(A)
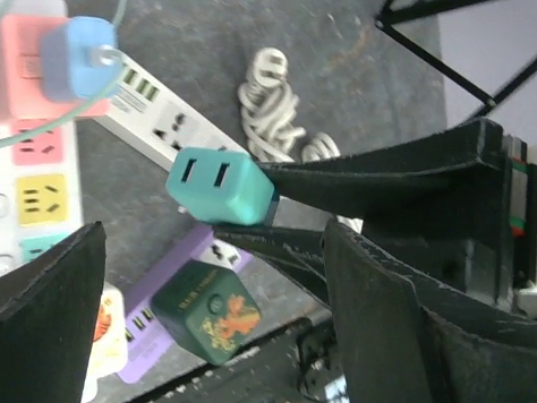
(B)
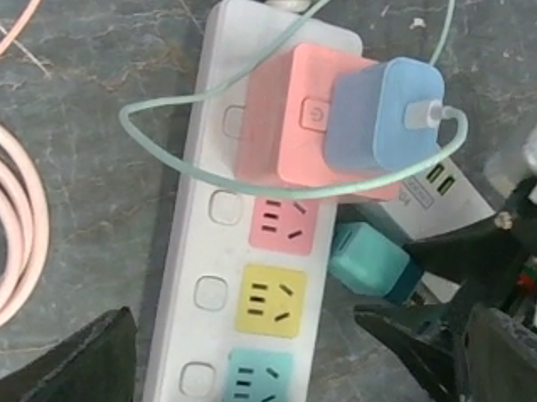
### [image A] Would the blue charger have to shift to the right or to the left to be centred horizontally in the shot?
right

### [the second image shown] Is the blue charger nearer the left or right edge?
right

